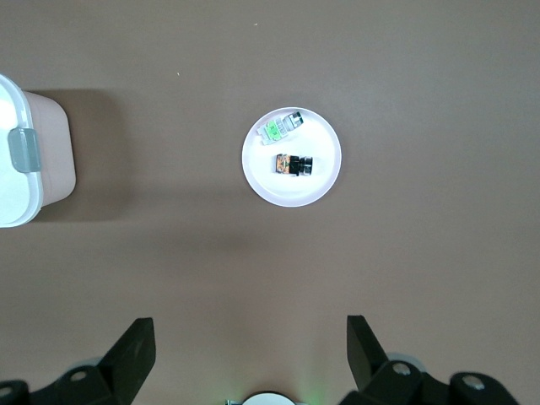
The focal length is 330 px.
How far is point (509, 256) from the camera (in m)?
0.643
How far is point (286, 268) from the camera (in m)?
0.667
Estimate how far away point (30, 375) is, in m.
0.740
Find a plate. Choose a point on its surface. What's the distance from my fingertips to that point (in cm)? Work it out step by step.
Where the fingertips would meet: pixel (250, 322), depth ≈ 16.4 cm
Plate: pixel (314, 139), depth ≈ 61.5 cm
Forward = object depth − fingertip depth = 61.5 − 16.4 = 45.1 cm
Right of the fingertips ≈ 9.1 cm
Down from the fingertips ≈ -18.1 cm
Straight-line distance = √(forward² + right² + down²) = √(45.1² + 9.1² + (-18.1)²) = 49.4 cm
